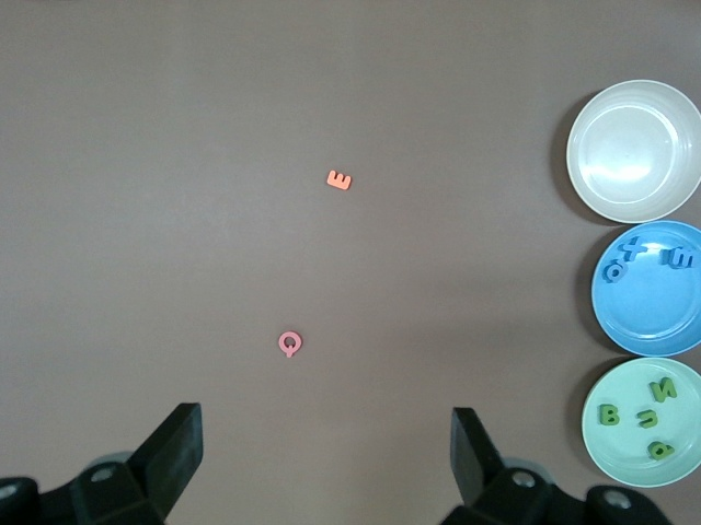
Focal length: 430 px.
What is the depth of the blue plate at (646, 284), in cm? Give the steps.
Actual size ≈ 19.4 cm
Edge pixels: (646, 223), (646, 356)
Size in the image = 356 - 223 = 133 px
Distance = focal length · actual size / size in the image = 430 · 19.4 / 133 = 62.7 cm
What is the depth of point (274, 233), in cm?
62.6
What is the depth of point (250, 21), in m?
0.60
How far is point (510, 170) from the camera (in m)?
0.62
